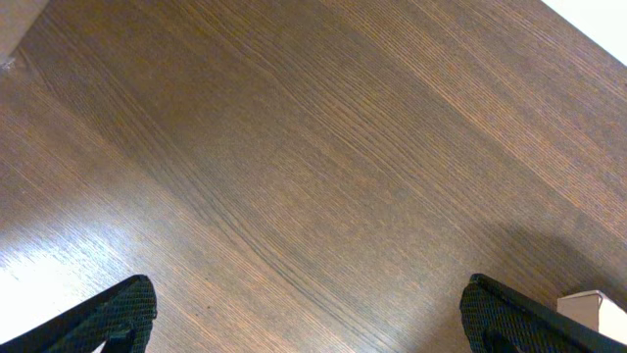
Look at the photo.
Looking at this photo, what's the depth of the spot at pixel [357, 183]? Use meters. 0.356 meters
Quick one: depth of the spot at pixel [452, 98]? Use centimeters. 35.1 centimeters
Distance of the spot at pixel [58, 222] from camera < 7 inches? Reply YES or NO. NO
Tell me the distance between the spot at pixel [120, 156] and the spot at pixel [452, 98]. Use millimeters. 383 millimeters
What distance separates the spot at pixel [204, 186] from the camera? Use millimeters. 363 millimeters
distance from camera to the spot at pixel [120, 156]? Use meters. 0.367 meters
